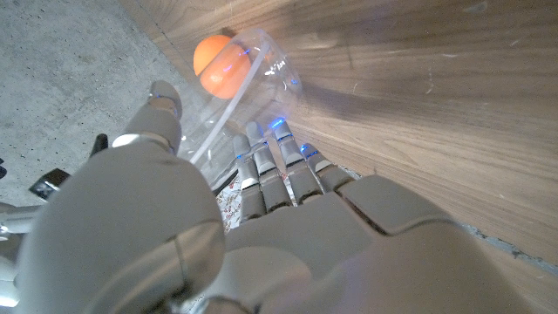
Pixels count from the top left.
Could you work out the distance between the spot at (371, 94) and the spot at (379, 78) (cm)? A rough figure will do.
2 cm
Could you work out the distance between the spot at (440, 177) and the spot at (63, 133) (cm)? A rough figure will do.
94 cm
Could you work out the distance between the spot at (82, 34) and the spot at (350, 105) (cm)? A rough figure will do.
81 cm
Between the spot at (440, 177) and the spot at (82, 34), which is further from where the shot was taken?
The spot at (82, 34)
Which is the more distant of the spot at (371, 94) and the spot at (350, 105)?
The spot at (350, 105)
